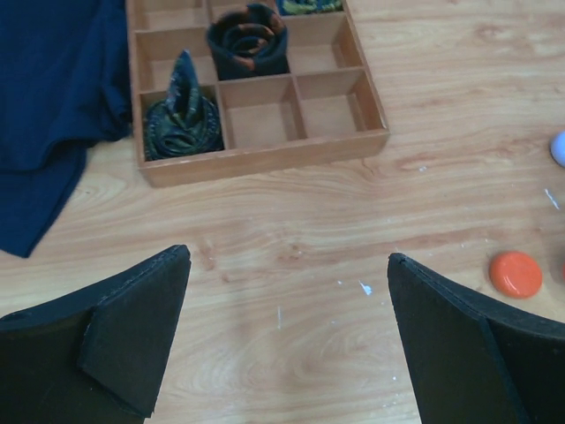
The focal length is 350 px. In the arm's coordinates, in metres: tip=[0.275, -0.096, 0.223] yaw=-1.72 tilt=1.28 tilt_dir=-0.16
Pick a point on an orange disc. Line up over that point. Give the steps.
Orange disc: at (515, 271)
Where the gripper would land: (276, 316)
Gap right in the image: about 0.240 m
Gap up in the image: about 0.048 m
Image right, in the arm's axes = (cos(yaw), sin(yaw)) = (cos(-1.72), sin(-1.72)) = (-0.149, -0.989)
Image up, in the arm's axes = (-sin(yaw), cos(yaw)) = (0.989, -0.149)
Move = gap right * image right + gap up * image up = 0.240 * (-0.149, -0.989) + 0.048 * (0.989, -0.149) = (0.012, -0.245) m
New position = tip + move = (0.275, -0.096) + (0.012, -0.245) = (0.287, -0.341) m
Length of the move = sqrt(0.012^2 + (-0.245)^2) = 0.245 m
Lined up before moving (within 0.02 m)? 0.245 >= 0.02, so no
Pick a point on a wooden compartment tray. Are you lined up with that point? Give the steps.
Wooden compartment tray: at (316, 114)
Where the gripper would land: (276, 316)
Gap right in the image: about 0.039 m
Gap up in the image: about 0.234 m
Image right, in the arm's axes = (cos(yaw), sin(yaw)) = (cos(-1.72), sin(-1.72)) = (-0.149, -0.989)
Image up, in the arm's axes = (-sin(yaw), cos(yaw)) = (0.989, -0.149)
Move = gap right * image right + gap up * image up = 0.039 * (-0.149, -0.989) + 0.234 * (0.989, -0.149) = (0.226, -0.073) m
New position = tip + move = (0.275, -0.096) + (0.226, -0.073) = (0.501, -0.169) m
Length of the move = sqrt(0.226^2 + (-0.073)^2) = 0.237 m
Lined up (within 0.02 m)? 0.237 >= 0.02, so no
